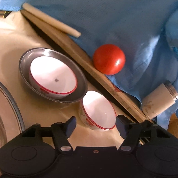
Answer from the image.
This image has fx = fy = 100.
Which is nearest the camera out of the blue garment at 122,20 and the large steel basin at 12,98?

large steel basin

Distance of the metal plate at 25,65 from the lens in cm? A rough figure will do. Digits only.

12

Looking at the red tomato at 108,58, how wide is it in cm? A rough figure will do. Digits only.

7

